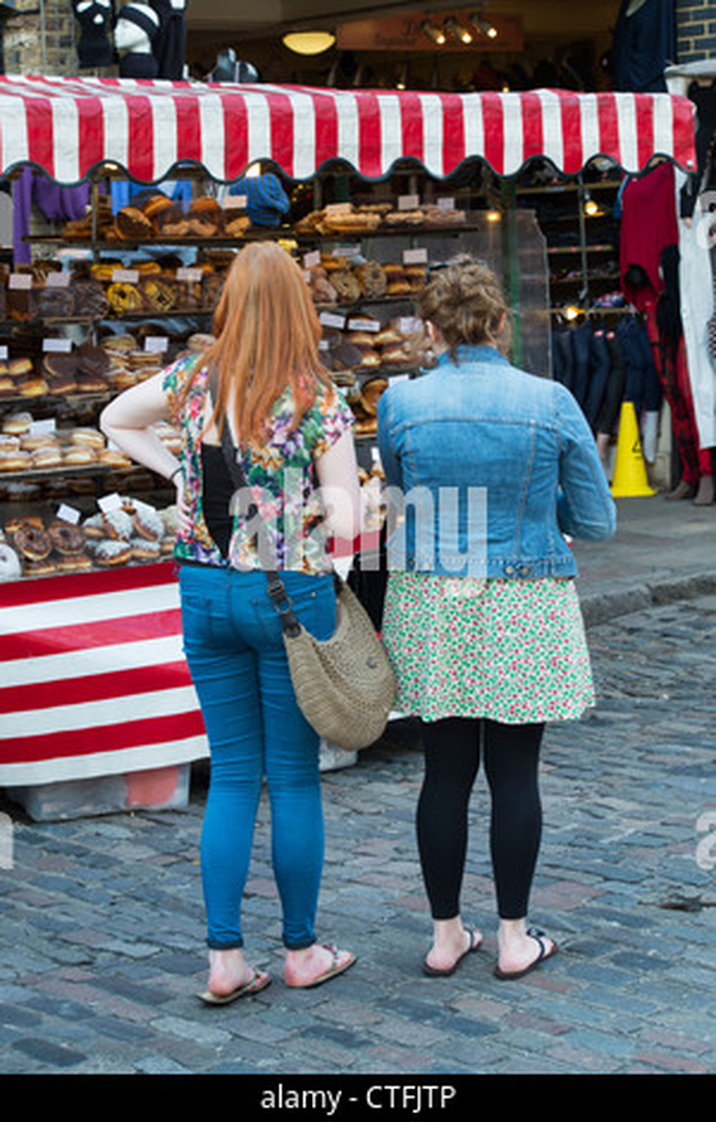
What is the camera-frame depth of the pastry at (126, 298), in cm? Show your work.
Opposite edges: (106, 298), (142, 298)
True size parallel to the image plane ≈ 15.3 cm
Size in the image = 142 − 106 = 36 px
Focal length ≈ 3590 px
Distance = focal length × true size / size in the image = 3590 × 15.3 / 36 = 1525.8 cm
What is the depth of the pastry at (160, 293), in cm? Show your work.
Opposite edges: (142, 295), (176, 295)
True size parallel to the image plane ≈ 15.0 cm
Size in the image = 176 − 142 = 34 px
Distance = focal length × true size / size in the image = 3590 × 15.0 / 34 = 1583.8 cm
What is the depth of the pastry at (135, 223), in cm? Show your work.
Opposite edges: (115, 225), (152, 225)
True size parallel to the image plane ≈ 16.1 cm
Size in the image = 152 − 115 = 37 px
Distance = focal length × true size / size in the image = 3590 × 16.1 / 37 = 1562.1 cm
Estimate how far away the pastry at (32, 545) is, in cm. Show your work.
Opposite edges: (13, 543), (51, 543)
True size parallel to the image plane ≈ 14.6 cm
Size in the image = 51 − 13 = 38 px
Distance = focal length × true size / size in the image = 3590 × 14.6 / 38 = 1379.3 cm
